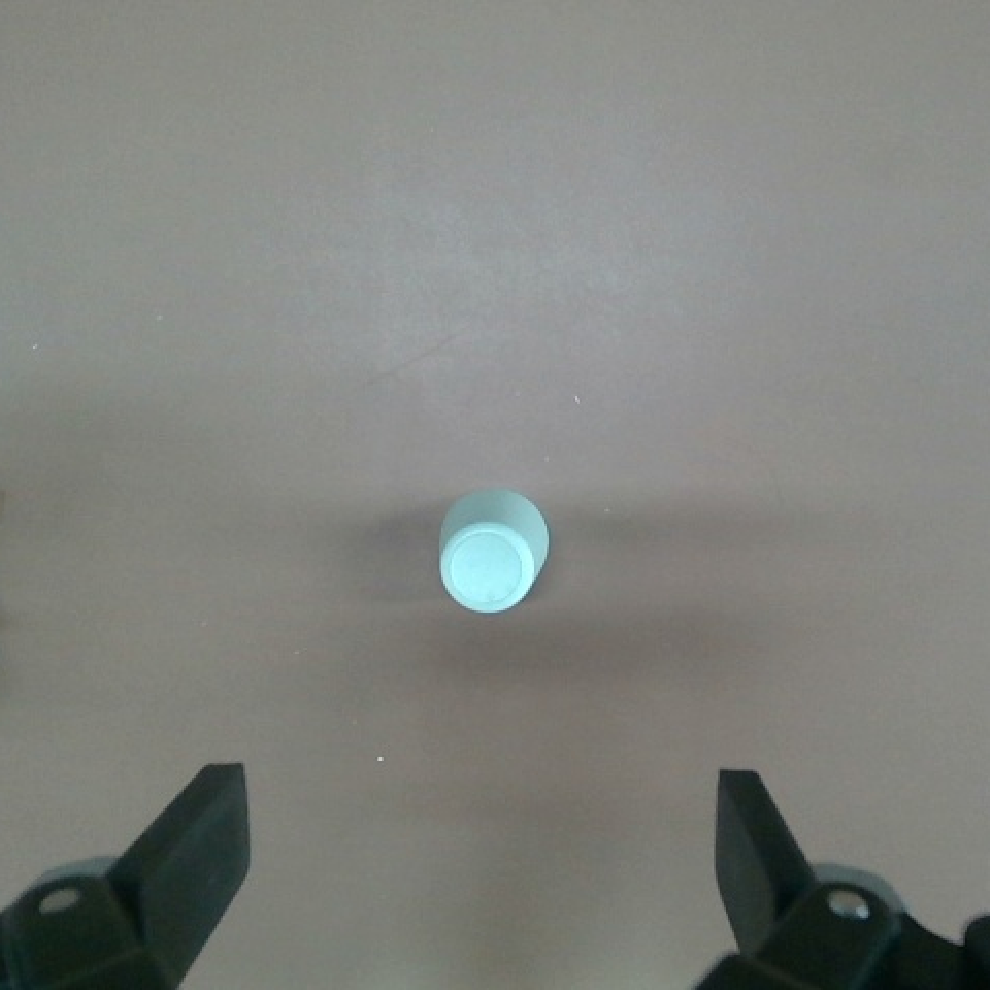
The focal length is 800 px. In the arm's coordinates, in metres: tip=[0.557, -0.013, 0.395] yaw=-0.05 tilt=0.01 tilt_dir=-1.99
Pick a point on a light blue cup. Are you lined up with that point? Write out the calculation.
Light blue cup: at (493, 531)
Going straight down, the gripper lands at: (521, 531)
Error right in the picture: about -0.016 m
Error up in the picture: about 0.003 m
Picture right, in the arm's axes = (cos(yaw), sin(yaw)) = (cos(-0.05), sin(-0.05)) = (0.999, -0.050)
Picture up, in the arm's axes = (-sin(yaw), cos(yaw)) = (0.050, 0.999)
Move = error right * picture right + error up * picture up = -0.016 * (0.999, -0.050) + 0.003 * (0.050, 0.999) = (-0.016, 0.004) m
Goal = tip + move = (0.557, -0.013) + (-0.016, 0.004) = (0.541, -0.009) m
Length of the move = sqrt((-0.016)^2 + 0.004^2) = 0.016 m
Lined up (within 0.02 m)? 0.016 < 0.02, so yes
